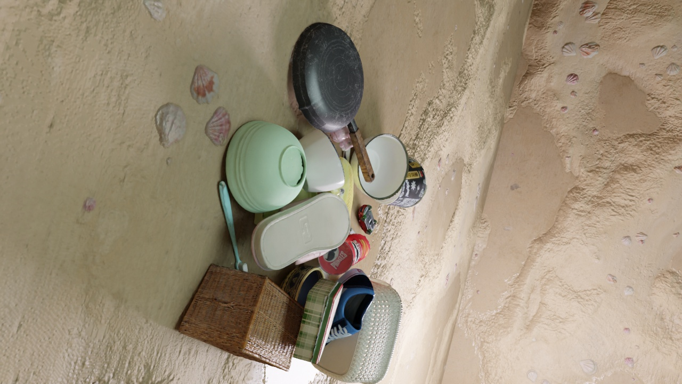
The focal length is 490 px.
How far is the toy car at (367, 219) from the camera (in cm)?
124.9
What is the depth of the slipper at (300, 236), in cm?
85.4
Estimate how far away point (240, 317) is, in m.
0.737
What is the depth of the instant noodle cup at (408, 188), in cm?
125.8
